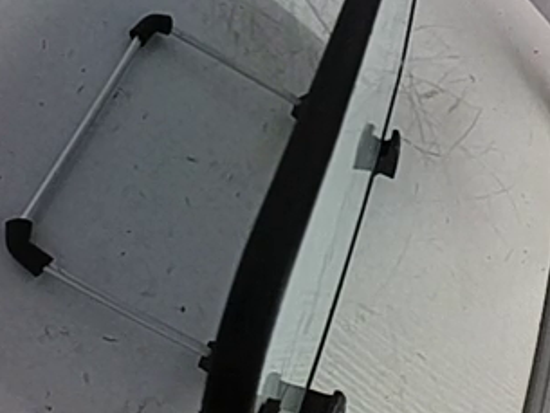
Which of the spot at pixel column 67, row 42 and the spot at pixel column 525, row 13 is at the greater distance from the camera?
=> The spot at pixel column 525, row 13, by depth.
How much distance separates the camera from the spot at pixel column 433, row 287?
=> It's 0.376 m away.
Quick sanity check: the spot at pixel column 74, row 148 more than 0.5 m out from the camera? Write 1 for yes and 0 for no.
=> 0
